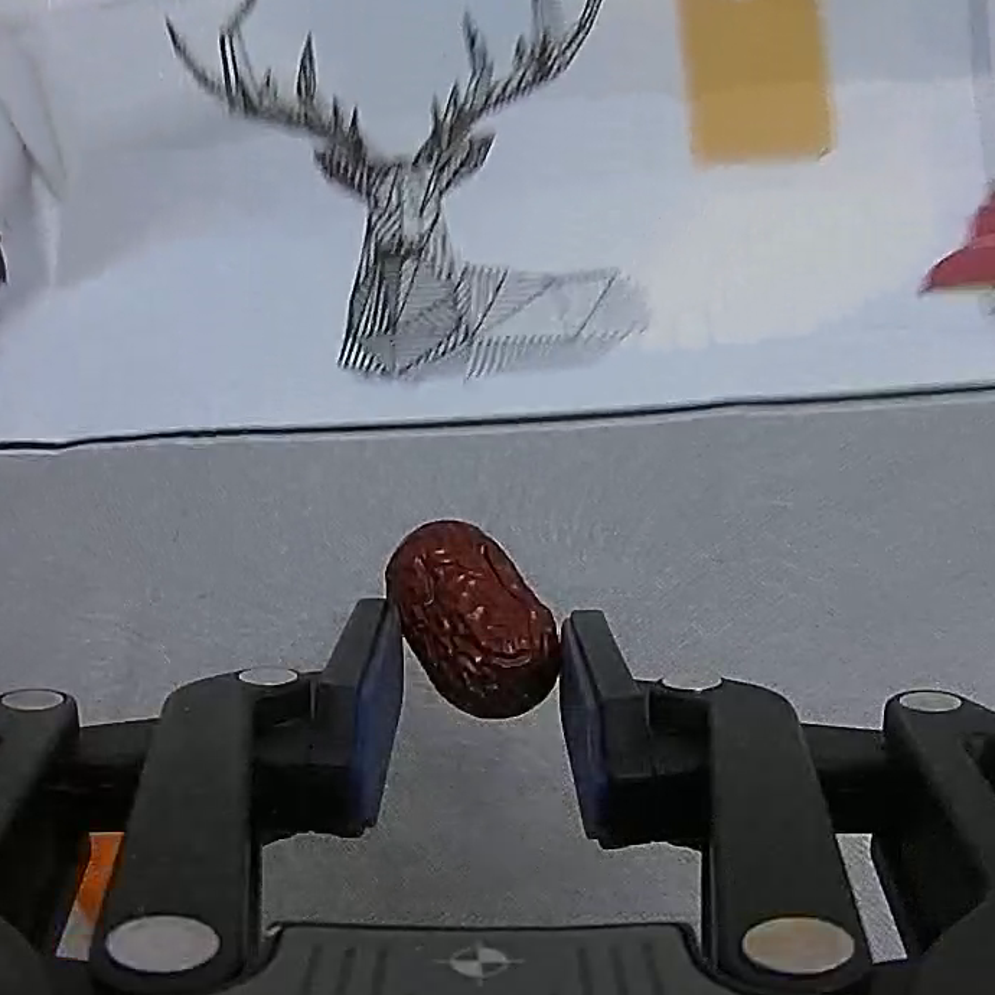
4 centimeters wide hole, the wrinkled date pass or not
Format: JSON -> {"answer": true}
Report the depth value at the wrinkled date. (in centimetres) Format: JSON -> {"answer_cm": 13.8}
